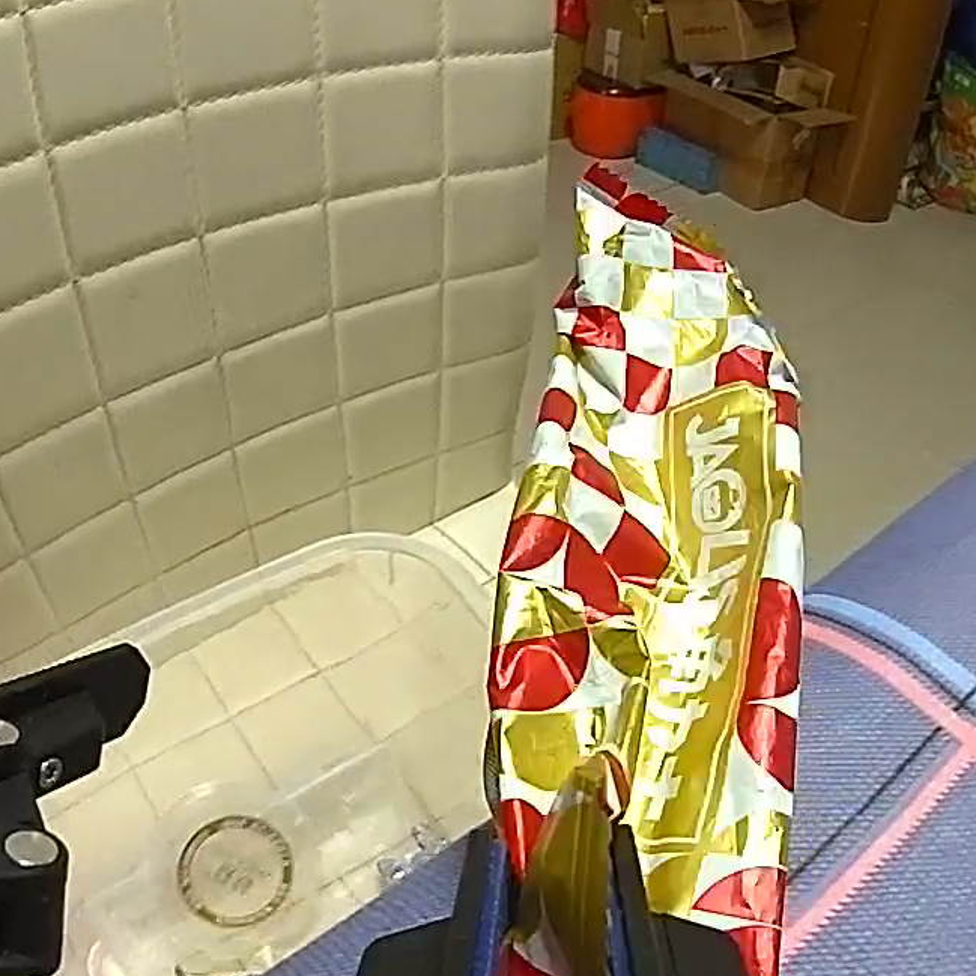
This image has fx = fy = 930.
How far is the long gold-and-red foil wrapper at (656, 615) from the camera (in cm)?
15.1
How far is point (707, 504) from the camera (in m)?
0.172
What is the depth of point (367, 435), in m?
0.523
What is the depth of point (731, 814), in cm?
13.1
